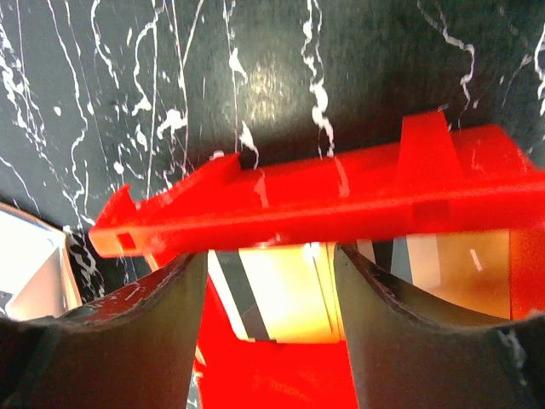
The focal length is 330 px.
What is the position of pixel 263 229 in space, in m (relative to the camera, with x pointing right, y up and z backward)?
(-0.003, -0.006, -0.089)

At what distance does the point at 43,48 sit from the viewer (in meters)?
0.180

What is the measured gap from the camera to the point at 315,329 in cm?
17.3

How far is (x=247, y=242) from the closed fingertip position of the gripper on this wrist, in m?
0.056

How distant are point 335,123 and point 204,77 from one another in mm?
65

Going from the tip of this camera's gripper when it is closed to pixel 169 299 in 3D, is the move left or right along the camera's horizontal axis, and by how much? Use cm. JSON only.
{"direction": "left", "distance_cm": 2.8}

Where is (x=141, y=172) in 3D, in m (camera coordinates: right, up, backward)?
(-0.079, 0.021, -0.197)

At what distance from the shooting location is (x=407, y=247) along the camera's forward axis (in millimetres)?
139

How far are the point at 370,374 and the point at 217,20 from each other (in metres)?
0.146

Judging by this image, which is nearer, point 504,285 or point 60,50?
point 504,285

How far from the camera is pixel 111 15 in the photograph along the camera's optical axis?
0.158m

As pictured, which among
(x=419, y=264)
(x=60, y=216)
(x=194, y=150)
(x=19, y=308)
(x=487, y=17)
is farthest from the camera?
(x=60, y=216)

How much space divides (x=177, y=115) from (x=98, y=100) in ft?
0.168

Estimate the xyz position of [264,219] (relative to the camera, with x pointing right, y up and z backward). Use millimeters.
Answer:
(-3, -3, -86)

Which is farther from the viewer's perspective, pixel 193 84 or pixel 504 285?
pixel 193 84

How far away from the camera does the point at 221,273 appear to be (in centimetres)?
17.2

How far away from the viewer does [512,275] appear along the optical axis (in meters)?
0.128

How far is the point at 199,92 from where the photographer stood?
0.527 feet

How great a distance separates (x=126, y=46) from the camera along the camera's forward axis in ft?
0.534

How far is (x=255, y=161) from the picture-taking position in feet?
0.549

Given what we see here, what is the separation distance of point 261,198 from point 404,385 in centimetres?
7.1

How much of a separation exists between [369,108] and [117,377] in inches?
4.94

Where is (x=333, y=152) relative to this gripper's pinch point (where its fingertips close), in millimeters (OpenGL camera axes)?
(28, 45, -2)

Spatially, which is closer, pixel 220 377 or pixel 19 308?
pixel 220 377

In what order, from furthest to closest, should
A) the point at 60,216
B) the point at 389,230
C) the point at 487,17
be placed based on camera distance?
1. the point at 60,216
2. the point at 487,17
3. the point at 389,230

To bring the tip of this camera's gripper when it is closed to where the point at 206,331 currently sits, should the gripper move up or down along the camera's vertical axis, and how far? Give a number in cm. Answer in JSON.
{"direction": "down", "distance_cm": 4.8}
